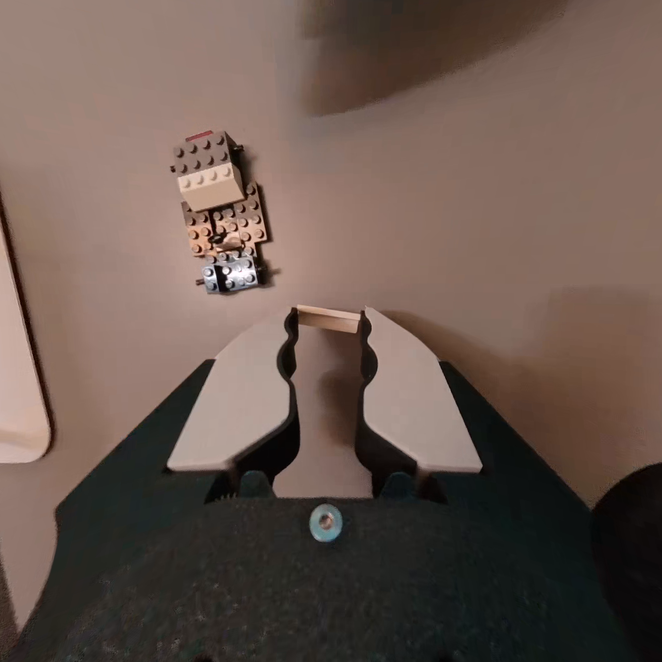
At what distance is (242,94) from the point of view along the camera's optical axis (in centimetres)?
15.4

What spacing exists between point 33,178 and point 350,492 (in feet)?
0.949

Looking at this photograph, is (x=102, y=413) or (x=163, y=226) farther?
(x=102, y=413)

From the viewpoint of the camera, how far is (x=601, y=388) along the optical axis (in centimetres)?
14.4

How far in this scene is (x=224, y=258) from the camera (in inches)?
6.39

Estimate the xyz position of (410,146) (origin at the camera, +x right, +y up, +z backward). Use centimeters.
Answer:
(4.1, 9.5, -14.4)

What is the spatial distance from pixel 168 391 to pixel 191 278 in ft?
0.256

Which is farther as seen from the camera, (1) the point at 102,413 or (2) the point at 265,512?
(1) the point at 102,413

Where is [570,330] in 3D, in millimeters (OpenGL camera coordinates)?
(123, 0, -142)

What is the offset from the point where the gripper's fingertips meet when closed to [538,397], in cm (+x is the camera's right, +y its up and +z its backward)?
(11.3, -4.5, -0.6)

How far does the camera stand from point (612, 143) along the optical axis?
0.129 meters

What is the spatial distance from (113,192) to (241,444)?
195 millimetres

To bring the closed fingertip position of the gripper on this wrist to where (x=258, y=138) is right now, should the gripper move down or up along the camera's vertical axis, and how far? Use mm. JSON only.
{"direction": "up", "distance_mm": 99}

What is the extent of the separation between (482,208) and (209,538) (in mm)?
168

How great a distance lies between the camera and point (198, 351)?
18.0cm

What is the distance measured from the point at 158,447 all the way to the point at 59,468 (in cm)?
23.6

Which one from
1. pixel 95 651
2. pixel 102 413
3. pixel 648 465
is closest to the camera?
pixel 95 651

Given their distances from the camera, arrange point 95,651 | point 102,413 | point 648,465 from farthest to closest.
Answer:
point 102,413 → point 648,465 → point 95,651

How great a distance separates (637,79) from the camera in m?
0.124

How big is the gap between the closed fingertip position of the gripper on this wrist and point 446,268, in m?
0.068

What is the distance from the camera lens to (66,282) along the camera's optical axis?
0.189 metres

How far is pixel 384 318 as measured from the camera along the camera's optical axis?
0.383 ft

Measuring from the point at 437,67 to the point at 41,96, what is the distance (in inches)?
9.32

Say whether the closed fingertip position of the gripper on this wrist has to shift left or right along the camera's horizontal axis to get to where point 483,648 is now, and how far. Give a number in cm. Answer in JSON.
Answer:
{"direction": "right", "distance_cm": 2.2}

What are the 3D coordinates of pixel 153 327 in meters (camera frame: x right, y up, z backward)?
(-0.116, 0.002, -0.183)

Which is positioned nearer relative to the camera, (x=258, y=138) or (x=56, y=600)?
(x=56, y=600)

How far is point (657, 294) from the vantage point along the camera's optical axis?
134mm
